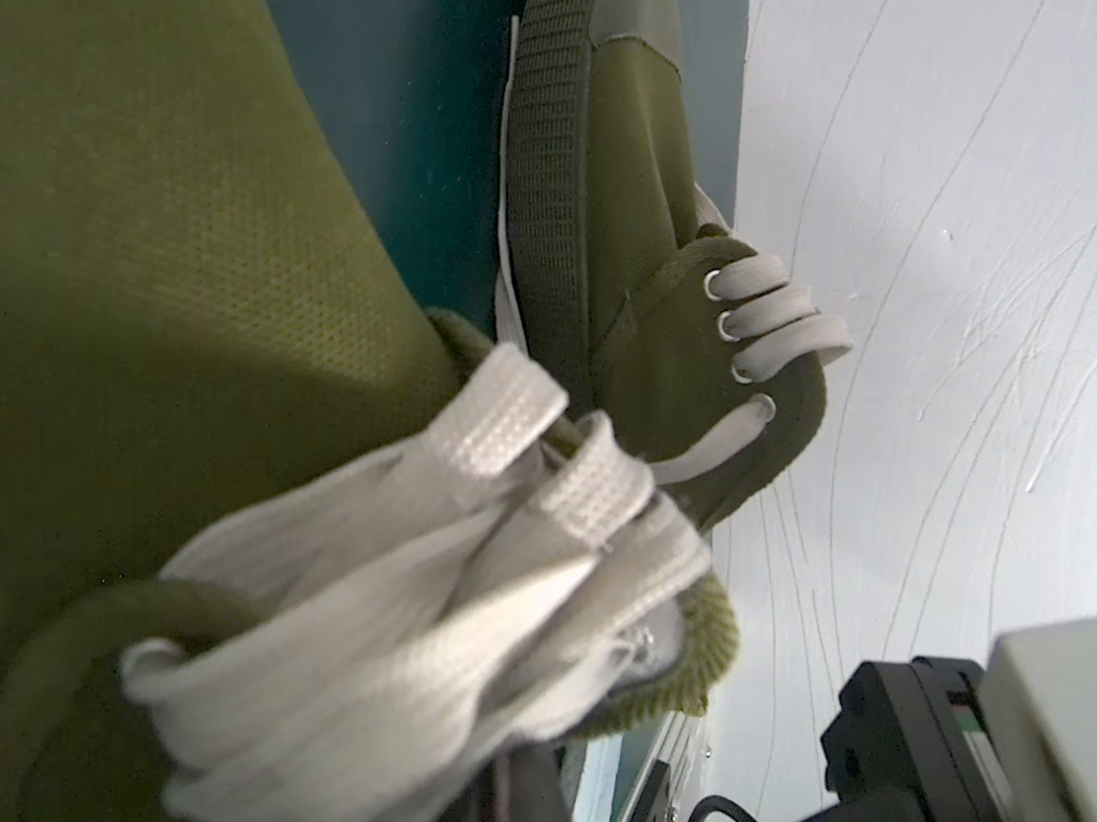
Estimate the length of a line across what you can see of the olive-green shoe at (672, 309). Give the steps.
True span ≈ 14.9 cm
Edges: (525, 5), (759, 487)
Apparent span = √((759 - 525)² + (487 - 5)²) = 536 px
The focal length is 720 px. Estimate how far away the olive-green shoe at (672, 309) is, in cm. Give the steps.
Distance from the camera = focal length × true span / apparent span = 720 × 14.9 / 536 = 20.0 cm
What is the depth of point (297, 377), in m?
0.09
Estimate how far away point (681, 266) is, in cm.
20.9
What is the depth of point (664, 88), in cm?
24.0
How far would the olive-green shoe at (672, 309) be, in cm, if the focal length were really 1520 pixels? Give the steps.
Distance from the camera = focal length × true span / apparent span = 1520 × 14.9 / 536 = 42.3 cm
